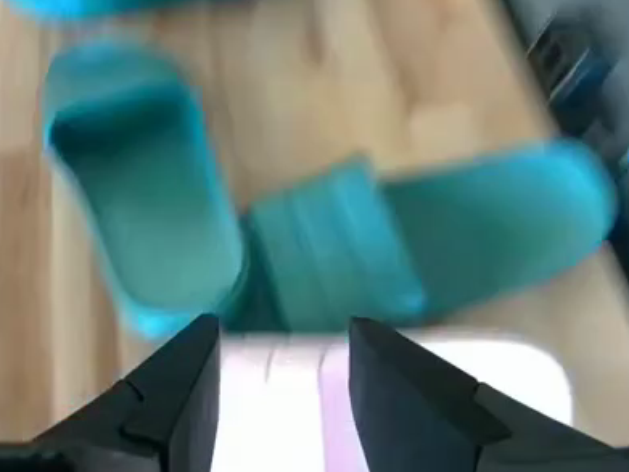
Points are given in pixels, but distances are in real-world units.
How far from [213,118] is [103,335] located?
0.175m

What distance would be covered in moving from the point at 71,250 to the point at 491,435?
334 mm

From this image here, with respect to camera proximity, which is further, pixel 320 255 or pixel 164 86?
pixel 164 86

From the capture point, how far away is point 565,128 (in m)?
0.387

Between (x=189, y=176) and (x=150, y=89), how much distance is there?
63 millimetres

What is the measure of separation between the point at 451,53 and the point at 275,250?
227 millimetres

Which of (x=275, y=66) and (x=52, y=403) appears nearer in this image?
(x=52, y=403)

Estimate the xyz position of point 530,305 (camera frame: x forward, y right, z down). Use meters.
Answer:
(0.339, 0.131, 0.043)

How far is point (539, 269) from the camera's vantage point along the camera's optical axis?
1.048 feet

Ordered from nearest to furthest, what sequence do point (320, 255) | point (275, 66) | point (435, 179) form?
point (320, 255) < point (435, 179) < point (275, 66)

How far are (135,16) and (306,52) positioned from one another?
0.479ft

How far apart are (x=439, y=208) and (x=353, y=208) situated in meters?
0.071

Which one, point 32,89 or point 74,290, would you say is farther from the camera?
point 32,89

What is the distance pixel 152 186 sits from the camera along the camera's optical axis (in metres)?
0.348

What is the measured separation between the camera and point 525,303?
340 mm

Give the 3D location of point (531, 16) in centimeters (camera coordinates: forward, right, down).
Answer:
(43.0, 16.5, -16.9)

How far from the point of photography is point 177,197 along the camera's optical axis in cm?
34.6

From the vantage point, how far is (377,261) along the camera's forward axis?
0.283 meters

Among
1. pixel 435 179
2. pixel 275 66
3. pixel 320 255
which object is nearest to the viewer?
pixel 320 255

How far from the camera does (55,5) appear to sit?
0.402 meters

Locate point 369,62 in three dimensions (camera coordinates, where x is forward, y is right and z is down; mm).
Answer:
(409, 40, -132)

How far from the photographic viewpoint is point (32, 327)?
0.317 meters

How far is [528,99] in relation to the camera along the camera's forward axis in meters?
0.400
